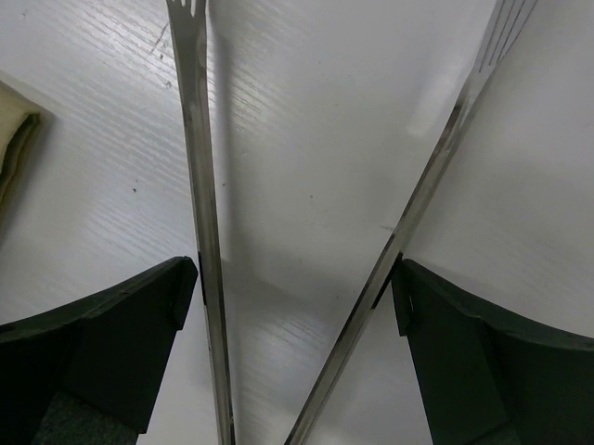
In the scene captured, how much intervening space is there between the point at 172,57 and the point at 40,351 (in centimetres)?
11.6

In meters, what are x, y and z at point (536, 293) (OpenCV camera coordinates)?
(0.097, 0.031, 0.152)

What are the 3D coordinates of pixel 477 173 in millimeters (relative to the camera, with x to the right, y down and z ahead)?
(68, -18, 144)

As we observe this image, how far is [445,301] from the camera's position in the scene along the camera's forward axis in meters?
0.10

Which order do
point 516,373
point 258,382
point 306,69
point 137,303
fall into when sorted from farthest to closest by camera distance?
point 258,382
point 306,69
point 137,303
point 516,373

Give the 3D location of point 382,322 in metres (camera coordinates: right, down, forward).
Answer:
(0.034, 0.045, 0.159)

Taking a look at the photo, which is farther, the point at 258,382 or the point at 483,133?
the point at 258,382

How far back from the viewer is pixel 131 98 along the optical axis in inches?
5.79

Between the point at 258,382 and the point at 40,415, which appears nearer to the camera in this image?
the point at 40,415

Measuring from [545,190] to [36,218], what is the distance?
21.6 cm

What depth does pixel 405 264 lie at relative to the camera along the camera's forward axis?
0.14 metres

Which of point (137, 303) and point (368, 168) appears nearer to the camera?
point (137, 303)

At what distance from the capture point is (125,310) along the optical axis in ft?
0.33

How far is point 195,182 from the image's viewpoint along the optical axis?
152 mm

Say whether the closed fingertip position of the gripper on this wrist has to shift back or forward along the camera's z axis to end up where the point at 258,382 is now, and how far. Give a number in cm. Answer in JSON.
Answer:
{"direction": "forward", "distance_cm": 2.0}

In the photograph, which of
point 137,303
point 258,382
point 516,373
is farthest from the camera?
point 258,382

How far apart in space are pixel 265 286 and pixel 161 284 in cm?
4.7

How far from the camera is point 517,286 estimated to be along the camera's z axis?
0.498 feet

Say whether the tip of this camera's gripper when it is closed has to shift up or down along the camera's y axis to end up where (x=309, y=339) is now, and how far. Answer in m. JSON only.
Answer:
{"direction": "down", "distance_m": 0.035}

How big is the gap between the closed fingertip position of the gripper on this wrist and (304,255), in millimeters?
9

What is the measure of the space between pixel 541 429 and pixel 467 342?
0.02 meters

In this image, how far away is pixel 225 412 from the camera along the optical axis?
0.568 feet

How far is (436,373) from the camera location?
0.10 m

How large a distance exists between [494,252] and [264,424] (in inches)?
5.17

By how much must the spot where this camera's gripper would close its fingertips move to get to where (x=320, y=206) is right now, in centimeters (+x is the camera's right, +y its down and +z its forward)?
(1.2, -2.5, 0.1)

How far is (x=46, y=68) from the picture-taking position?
147 mm

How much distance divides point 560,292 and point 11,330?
7.29 inches
